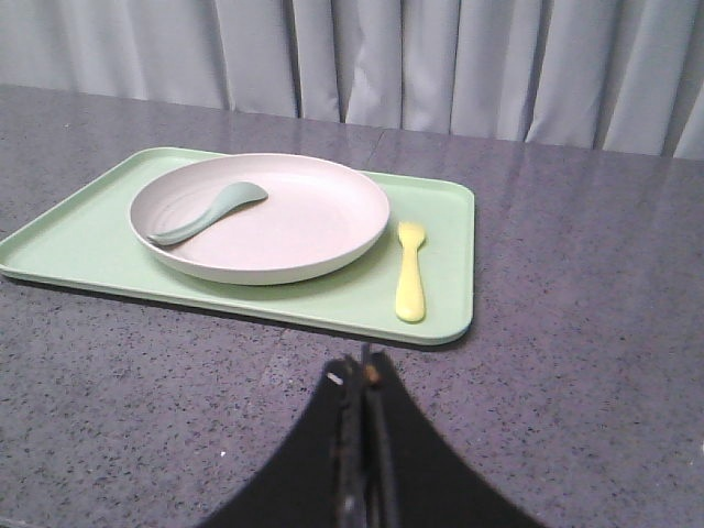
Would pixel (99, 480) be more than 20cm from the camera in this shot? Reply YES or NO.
YES.

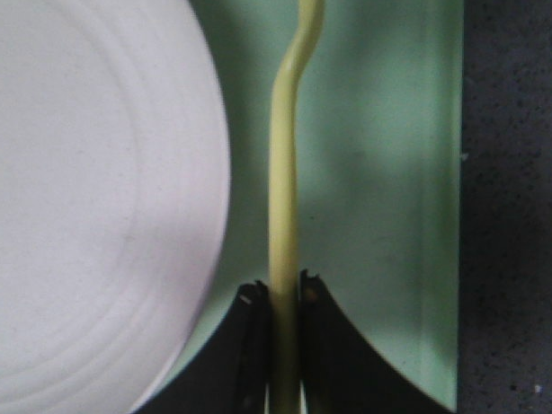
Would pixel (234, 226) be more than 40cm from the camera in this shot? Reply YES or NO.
NO.

